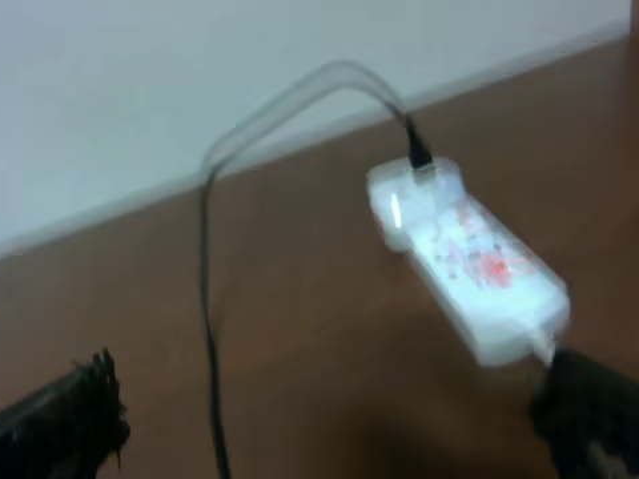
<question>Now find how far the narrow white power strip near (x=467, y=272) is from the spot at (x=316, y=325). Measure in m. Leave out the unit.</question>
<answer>0.117</answer>
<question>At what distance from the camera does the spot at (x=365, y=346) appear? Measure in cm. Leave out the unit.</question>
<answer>29.8</answer>
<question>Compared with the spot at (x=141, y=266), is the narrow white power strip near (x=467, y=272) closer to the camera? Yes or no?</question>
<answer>yes</answer>
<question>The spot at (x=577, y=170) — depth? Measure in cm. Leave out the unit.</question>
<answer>38.9</answer>
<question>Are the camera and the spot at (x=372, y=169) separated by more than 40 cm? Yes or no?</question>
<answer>yes</answer>
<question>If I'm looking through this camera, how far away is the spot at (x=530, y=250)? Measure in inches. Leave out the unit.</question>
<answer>12.8</answer>
